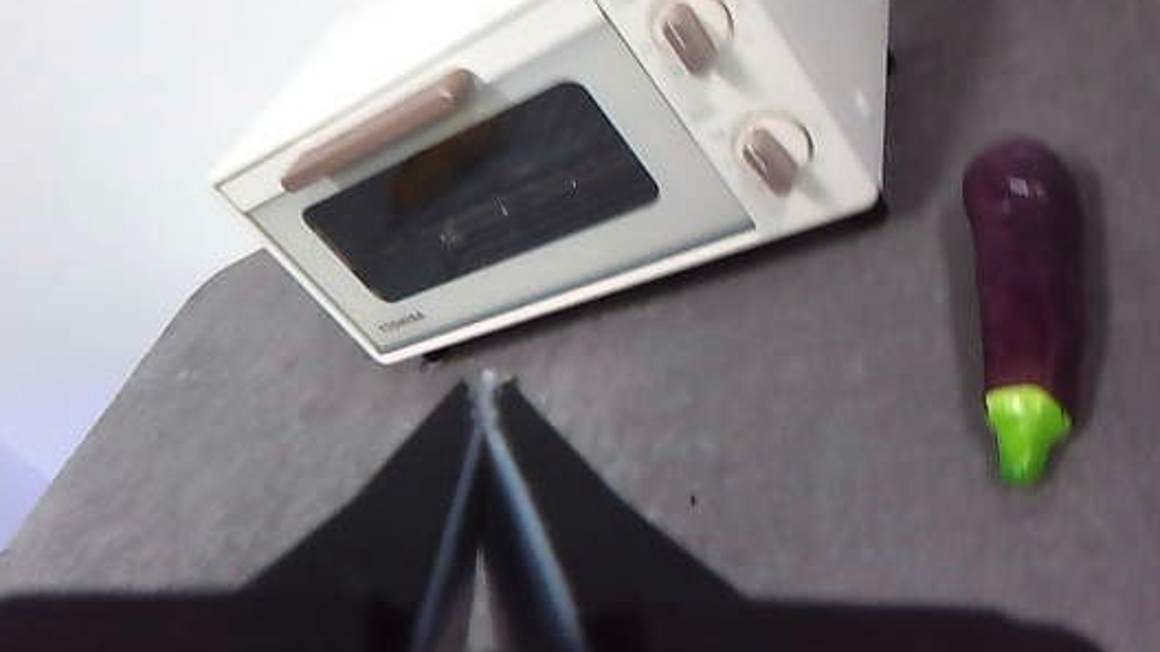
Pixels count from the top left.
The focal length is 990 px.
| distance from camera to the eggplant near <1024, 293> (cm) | 37.8 |
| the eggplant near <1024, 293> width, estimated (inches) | 1.6 |
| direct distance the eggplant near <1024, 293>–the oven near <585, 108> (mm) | 212 |
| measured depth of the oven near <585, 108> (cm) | 49.7 |
